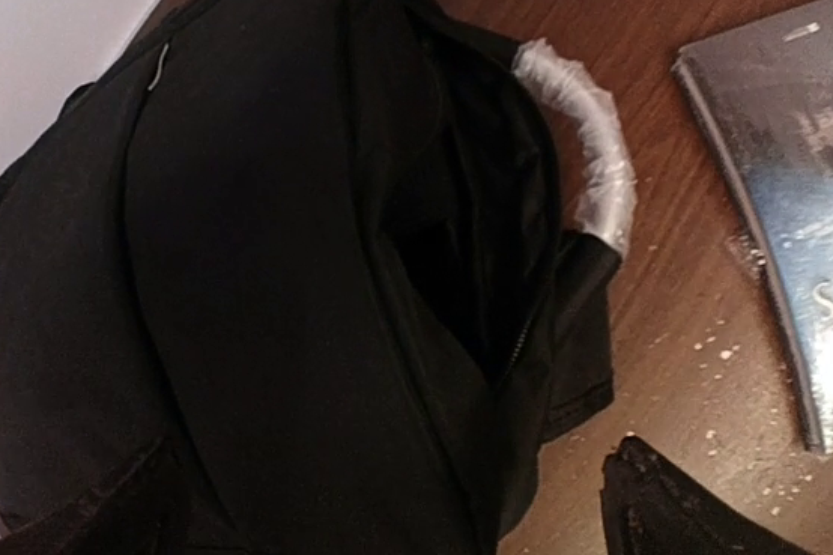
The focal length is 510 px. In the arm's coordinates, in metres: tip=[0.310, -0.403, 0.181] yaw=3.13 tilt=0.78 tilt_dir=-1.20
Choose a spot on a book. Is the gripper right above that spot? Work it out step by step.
Book: pixel (770, 86)
Going straight down, the gripper lands at: (440, 445)
Offset right in the image ≈ 0.152 m
Offset up in the image ≈ 0.142 m
Image right, in the arm's axes = (cos(yaw), sin(yaw)) = (cos(3.13), sin(3.13)) = (-1.000, 0.012)
Image up, in the arm's axes = (-sin(yaw), cos(yaw)) = (-0.012, -1.000)
Move = offset right × image right + offset up × image up = 0.152 × (-1.000, 0.012) + 0.142 × (-0.012, -1.000) = (-0.154, -0.140) m
Goal = tip + move = (0.310, -0.403) + (-0.154, -0.140) = (0.156, -0.543) m
Distance to move = √((-0.154)² + (-0.140)²) = 0.208 m
Lined up (within 0.02 m)? 0.208 ≥ 0.02, so no
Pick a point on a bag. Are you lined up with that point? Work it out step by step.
Bag: pixel (278, 251)
Going straight down, the gripper lands at: (440, 445)
Offset right in the image ≈ -0.044 m
Offset up in the image ≈ 0.053 m
Image right, in the arm's axes = (cos(yaw), sin(yaw)) = (cos(3.13), sin(3.13)) = (-1.000, 0.012)
Image up, in the arm's axes = (-sin(yaw), cos(yaw)) = (-0.012, -1.000)
Move = offset right × image right + offset up × image up = -0.044 × (-1.000, 0.012) + 0.053 × (-0.012, -1.000) = (0.043, -0.054) m
Goal = tip + move = (0.310, -0.403) + (0.043, -0.054) = (0.353, -0.457) m
Distance to move = √(0.043² + (-0.054)²) = 0.069 m
Lined up (within 0.02 m)? 0.069 ≥ 0.02, so no
